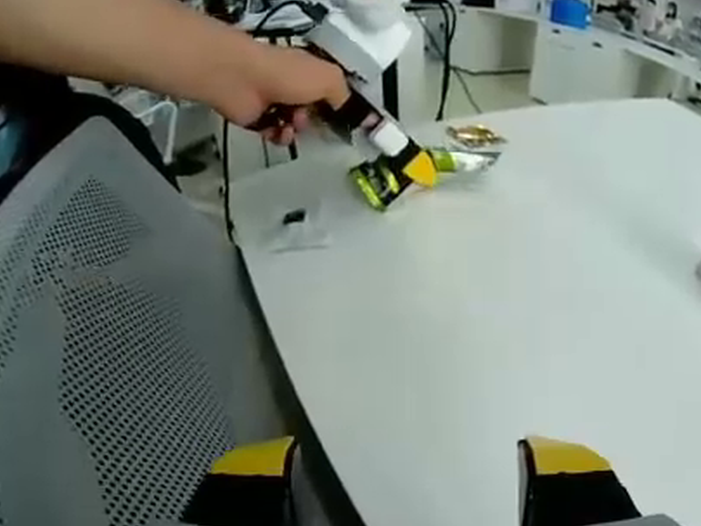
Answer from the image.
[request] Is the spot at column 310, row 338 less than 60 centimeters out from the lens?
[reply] yes
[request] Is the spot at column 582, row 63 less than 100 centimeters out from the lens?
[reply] no
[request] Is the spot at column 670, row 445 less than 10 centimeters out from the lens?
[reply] no
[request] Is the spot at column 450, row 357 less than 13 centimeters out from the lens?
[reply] no
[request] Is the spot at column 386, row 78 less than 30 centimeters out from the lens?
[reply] no
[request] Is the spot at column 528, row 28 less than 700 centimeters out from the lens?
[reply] yes
